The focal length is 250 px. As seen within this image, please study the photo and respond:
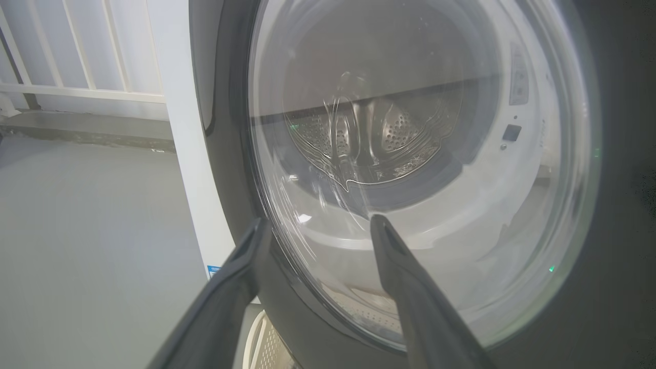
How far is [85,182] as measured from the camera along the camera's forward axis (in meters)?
0.87

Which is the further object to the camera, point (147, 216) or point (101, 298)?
point (147, 216)

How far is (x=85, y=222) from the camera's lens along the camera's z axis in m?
0.72

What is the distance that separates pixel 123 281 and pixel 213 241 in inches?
13.31

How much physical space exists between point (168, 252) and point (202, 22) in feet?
2.04

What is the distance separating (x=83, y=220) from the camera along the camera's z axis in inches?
28.58

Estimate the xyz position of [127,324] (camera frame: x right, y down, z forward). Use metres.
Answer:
(-0.406, 0.304, 0.499)

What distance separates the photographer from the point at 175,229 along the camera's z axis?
740 mm

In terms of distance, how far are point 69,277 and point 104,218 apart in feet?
0.72

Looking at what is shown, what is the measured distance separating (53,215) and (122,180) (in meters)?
0.22

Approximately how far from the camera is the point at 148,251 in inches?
26.23

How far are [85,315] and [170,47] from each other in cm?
58.5

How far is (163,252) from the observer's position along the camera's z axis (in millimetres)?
667

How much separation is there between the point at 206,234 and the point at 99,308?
1.115 ft

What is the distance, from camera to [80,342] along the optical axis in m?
0.46

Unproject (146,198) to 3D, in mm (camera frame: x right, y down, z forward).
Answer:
(-599, 74, 835)

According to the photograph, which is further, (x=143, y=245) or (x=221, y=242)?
(x=143, y=245)

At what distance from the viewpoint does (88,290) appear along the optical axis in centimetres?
54.9

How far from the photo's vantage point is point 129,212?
783mm

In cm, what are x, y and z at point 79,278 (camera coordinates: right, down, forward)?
(-58.3, 24.1, 57.1)
